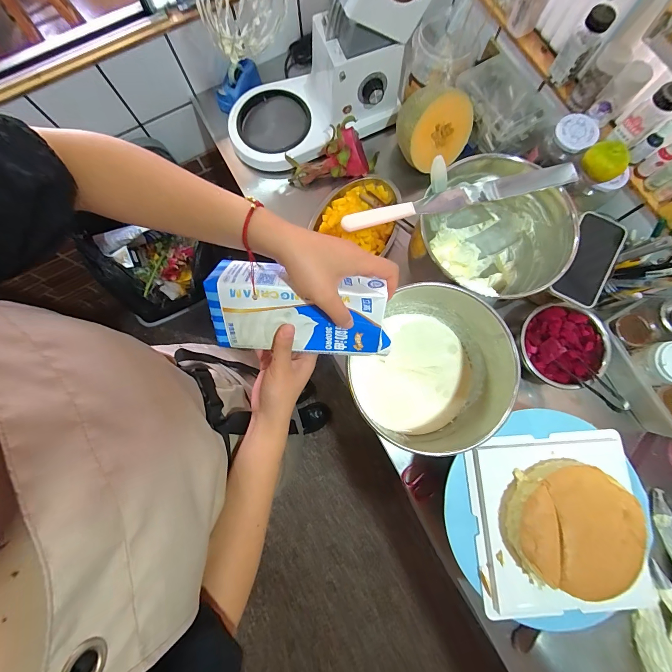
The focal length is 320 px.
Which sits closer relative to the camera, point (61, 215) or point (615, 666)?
point (61, 215)

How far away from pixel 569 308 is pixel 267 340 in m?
0.557

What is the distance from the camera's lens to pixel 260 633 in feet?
4.134

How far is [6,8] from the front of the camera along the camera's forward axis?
61.39 inches

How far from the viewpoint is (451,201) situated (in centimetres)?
50.1

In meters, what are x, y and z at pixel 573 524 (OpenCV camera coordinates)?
(0.306, 0.243, 0.413)

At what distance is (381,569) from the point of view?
1.274 meters

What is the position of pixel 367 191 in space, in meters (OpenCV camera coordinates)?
(0.070, -0.316, 0.701)

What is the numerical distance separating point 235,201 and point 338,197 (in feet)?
1.436

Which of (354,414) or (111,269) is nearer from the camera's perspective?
(111,269)

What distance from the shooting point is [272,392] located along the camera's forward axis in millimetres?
379

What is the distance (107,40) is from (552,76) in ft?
2.831

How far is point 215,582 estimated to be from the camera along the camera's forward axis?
31.8 centimetres

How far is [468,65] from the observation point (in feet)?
2.159

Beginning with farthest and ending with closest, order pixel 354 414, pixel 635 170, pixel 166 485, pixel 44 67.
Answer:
pixel 354 414 > pixel 44 67 > pixel 635 170 > pixel 166 485

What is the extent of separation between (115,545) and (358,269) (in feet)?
0.910

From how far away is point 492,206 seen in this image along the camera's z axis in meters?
0.593

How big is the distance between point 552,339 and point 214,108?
95.2cm

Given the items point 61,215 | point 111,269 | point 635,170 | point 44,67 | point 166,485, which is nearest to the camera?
point 166,485

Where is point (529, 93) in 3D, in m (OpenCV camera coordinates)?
(0.395, -0.495, 0.655)

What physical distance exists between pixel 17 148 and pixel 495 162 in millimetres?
566

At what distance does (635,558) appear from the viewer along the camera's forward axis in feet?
1.319

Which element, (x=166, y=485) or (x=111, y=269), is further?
(x=111, y=269)
